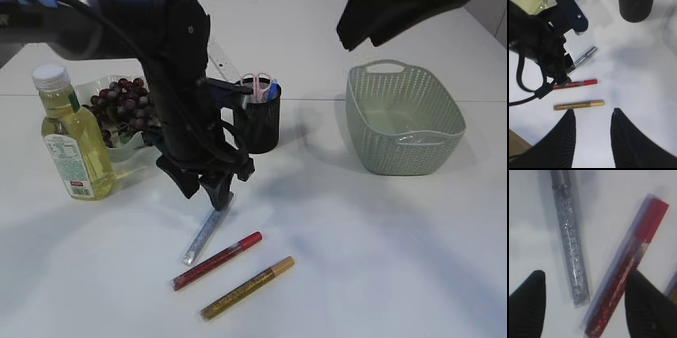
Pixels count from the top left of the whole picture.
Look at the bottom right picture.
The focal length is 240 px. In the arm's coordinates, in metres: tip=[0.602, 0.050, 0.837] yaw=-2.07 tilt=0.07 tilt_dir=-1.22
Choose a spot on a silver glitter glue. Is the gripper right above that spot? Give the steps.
Silver glitter glue: pixel (567, 224)
Where the gripper would land: (581, 238)
Offset right in the image ~ -0.010 m
Offset up in the image ~ 0.012 m
Image right, in the arm's axes = (cos(yaw), sin(yaw)) = (cos(-2.07), sin(-2.07)) = (-0.479, -0.878)
Image up, in the arm's axes = (-sin(yaw), cos(yaw)) = (0.878, -0.479)
Move = offset right * image right + offset up * image up = -0.010 * (-0.479, -0.878) + 0.012 * (0.878, -0.479) = (0.015, 0.003) m
Target = tip + move = (0.602, 0.050) + (0.015, 0.003) = (0.617, 0.053) m
Length of the move = sqrt(0.015**2 + 0.003**2) = 0.015 m
Lined up (within 0.02 m)? 0.015 < 0.02, so yes
